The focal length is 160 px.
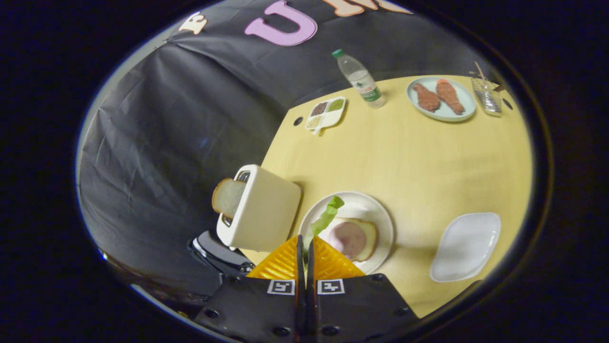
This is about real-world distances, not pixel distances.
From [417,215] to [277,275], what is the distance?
0.849 feet

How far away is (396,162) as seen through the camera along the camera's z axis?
0.296 metres

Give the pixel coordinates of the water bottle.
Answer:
(360, 79)

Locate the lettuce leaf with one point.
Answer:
(328, 216)

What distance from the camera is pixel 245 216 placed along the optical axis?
11.69 inches

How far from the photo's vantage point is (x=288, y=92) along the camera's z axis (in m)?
0.744

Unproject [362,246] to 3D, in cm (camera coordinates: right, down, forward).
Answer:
(9.8, 14.1, 24.3)

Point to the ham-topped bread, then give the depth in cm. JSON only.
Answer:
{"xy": [354, 238], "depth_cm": 26.0}

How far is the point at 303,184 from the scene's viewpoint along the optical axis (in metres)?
0.445

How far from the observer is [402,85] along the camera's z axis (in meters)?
0.365

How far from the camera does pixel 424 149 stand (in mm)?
262

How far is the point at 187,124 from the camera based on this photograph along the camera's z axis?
58.9 cm

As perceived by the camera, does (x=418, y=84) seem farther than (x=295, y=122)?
No

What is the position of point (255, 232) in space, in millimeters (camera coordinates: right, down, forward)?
(-117, 139, 314)

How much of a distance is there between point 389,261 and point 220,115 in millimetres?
963

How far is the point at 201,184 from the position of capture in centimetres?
70.4

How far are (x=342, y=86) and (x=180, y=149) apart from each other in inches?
35.19

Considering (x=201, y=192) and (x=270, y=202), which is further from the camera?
(x=201, y=192)

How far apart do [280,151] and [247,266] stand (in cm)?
62.9
